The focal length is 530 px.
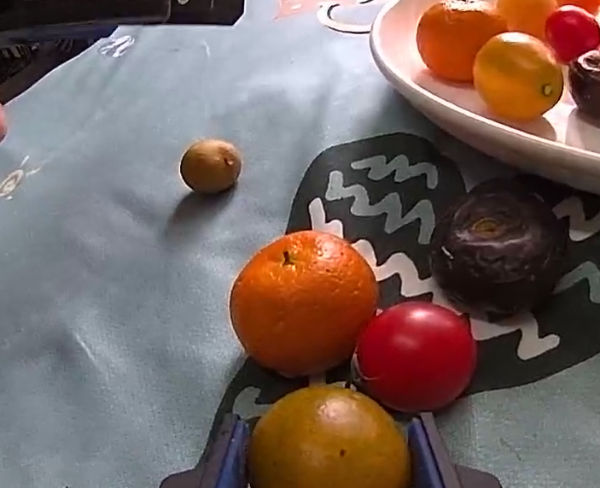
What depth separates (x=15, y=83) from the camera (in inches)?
70.33

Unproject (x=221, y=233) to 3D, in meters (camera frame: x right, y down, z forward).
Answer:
(-0.033, -0.005, 0.220)

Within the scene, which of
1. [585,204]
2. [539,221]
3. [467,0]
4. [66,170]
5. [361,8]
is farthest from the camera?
[361,8]

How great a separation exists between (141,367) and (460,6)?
212 millimetres

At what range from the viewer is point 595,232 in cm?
16.4

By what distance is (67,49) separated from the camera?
177.6cm

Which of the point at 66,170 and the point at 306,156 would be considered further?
the point at 66,170

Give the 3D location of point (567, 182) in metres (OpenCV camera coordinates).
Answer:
(0.091, -0.023, 0.163)

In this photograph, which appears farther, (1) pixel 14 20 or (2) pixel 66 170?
(2) pixel 66 170

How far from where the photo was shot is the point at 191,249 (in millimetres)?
217

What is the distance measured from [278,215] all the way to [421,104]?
7.3cm

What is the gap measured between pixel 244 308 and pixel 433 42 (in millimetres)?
162

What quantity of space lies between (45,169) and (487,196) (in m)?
0.276

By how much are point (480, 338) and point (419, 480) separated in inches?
2.61

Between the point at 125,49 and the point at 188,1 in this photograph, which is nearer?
the point at 188,1

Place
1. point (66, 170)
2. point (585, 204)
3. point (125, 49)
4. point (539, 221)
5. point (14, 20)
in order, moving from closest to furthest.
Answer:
point (14, 20) → point (539, 221) → point (585, 204) → point (66, 170) → point (125, 49)

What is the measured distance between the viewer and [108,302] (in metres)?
0.208

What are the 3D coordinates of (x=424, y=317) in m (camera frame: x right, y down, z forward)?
(0.033, 0.019, 0.134)

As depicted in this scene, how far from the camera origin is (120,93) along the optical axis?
0.361 metres

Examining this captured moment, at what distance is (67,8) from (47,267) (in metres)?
0.151

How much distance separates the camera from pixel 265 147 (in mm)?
256

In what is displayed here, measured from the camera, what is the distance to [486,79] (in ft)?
0.663

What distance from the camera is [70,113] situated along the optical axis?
1.200ft
